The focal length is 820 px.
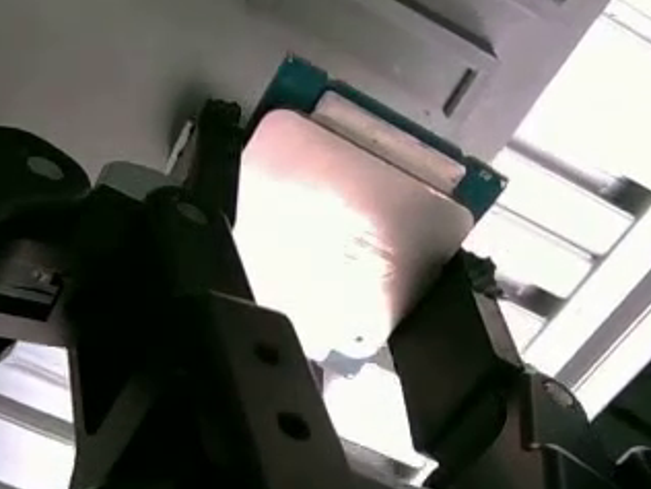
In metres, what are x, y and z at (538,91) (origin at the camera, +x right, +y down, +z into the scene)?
(0.052, -0.037, 0.207)

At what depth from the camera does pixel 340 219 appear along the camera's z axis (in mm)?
143

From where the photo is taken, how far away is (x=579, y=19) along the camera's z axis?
0.198 metres

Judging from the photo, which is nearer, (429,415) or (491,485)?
(491,485)

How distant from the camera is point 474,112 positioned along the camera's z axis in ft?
0.686

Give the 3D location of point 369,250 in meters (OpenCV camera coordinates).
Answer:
(0.008, 0.001, 0.147)

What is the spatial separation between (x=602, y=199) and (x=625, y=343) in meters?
0.051

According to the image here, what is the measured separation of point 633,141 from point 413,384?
4.41 inches

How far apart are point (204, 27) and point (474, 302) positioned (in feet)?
0.331

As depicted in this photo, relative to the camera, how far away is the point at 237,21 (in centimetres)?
19.7

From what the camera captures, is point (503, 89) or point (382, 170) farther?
point (503, 89)

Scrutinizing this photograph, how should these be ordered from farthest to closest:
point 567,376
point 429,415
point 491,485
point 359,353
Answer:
point 567,376
point 359,353
point 429,415
point 491,485

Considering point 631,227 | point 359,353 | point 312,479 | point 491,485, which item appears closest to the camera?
point 312,479

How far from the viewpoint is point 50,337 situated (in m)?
0.103

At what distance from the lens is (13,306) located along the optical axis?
0.100 metres

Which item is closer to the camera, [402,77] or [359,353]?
[359,353]

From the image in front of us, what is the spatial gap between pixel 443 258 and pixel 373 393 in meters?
0.125

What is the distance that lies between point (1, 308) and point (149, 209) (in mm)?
23

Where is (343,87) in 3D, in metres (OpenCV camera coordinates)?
(0.003, -0.026, 0.137)

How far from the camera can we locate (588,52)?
209mm

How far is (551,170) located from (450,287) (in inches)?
3.61

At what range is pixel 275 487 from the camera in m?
0.069

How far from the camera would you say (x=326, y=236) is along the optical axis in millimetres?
145
